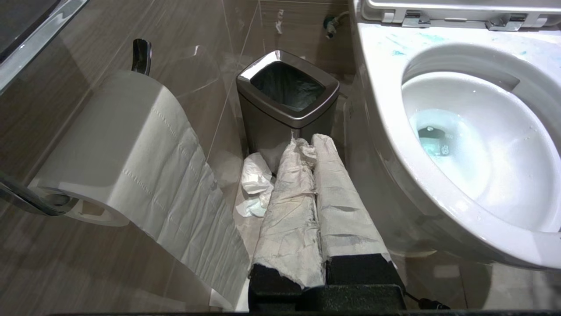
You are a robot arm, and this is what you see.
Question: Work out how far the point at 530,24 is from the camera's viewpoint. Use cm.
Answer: 57.1 cm

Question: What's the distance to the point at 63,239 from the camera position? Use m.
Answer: 0.256 m

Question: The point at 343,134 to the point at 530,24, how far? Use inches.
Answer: 22.0 in

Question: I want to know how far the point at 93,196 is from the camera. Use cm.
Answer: 17.1 cm

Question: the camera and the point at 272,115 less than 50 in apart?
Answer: yep

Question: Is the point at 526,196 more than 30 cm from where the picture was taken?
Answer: yep

